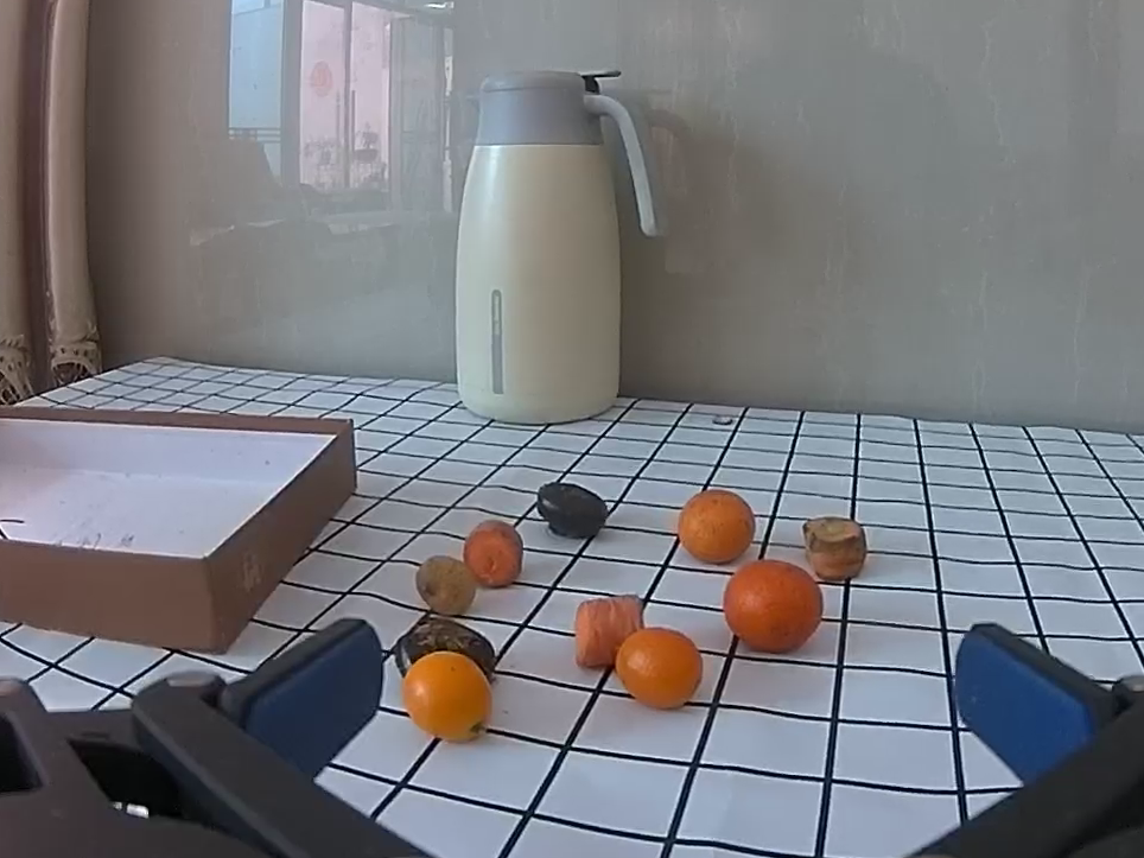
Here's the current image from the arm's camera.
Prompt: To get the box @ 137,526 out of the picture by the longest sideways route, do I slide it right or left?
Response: right

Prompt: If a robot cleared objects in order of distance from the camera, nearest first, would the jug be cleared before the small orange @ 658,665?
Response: no

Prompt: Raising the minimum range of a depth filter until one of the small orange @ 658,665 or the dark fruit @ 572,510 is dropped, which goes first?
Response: the small orange

